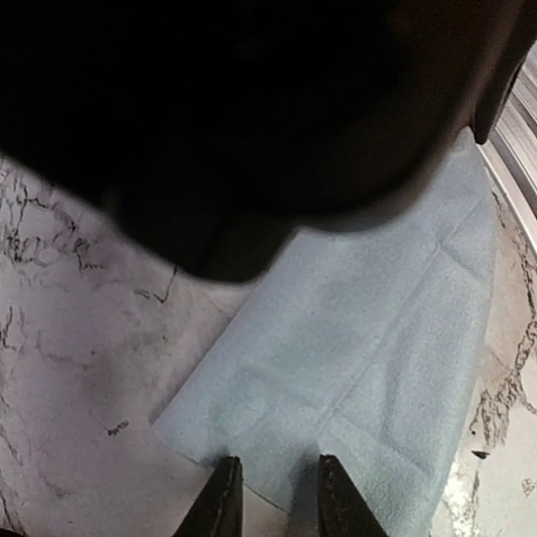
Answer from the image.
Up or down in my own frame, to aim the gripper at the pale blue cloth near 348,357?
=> Up
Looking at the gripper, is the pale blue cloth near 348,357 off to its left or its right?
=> Right
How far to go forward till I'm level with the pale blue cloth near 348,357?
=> 0.023 meters
